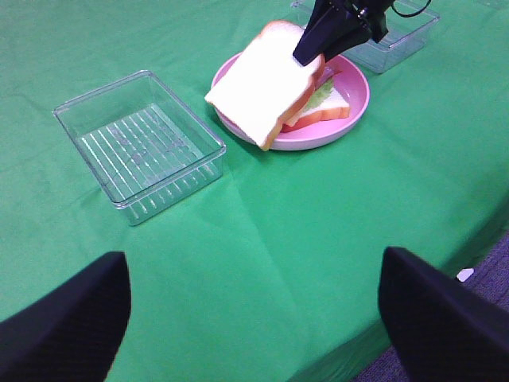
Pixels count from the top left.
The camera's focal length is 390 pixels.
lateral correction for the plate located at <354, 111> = Right
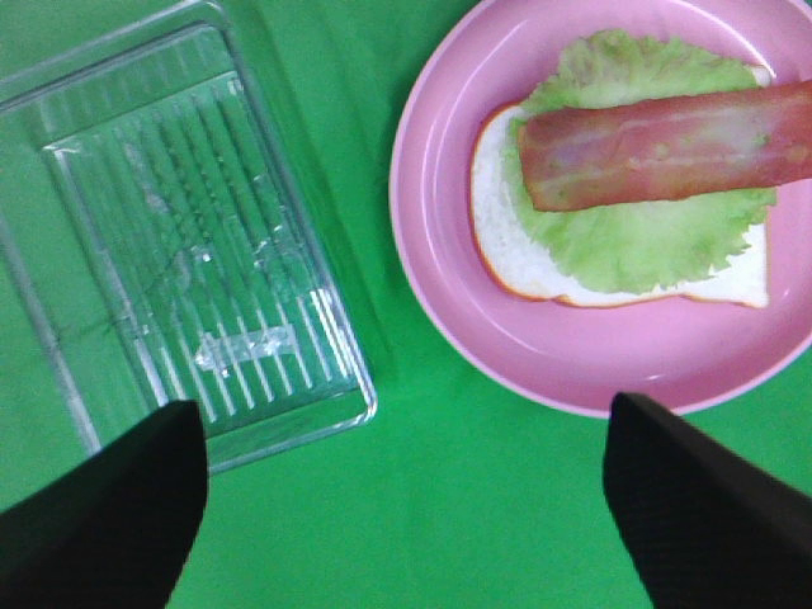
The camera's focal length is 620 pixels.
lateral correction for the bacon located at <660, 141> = Right
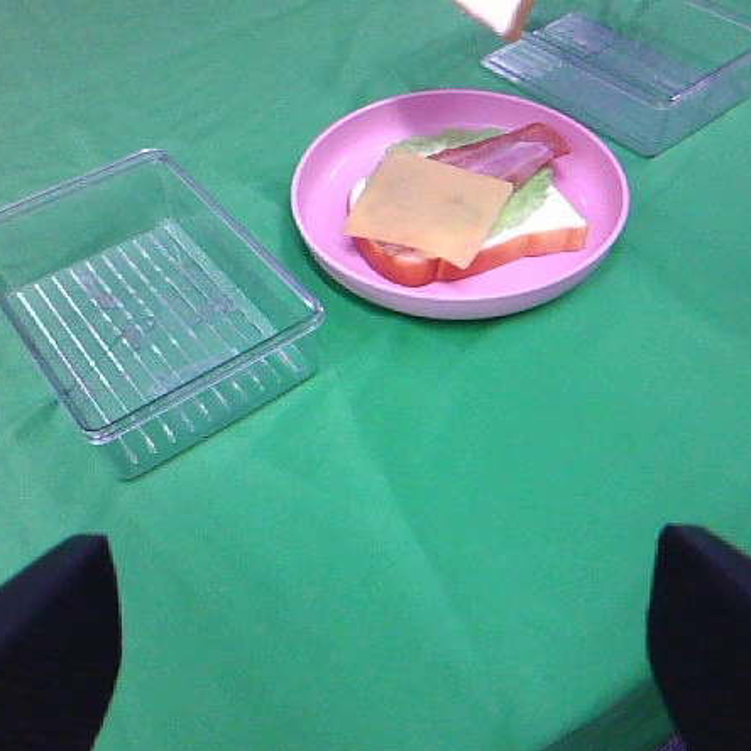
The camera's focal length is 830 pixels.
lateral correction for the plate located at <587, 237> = Right
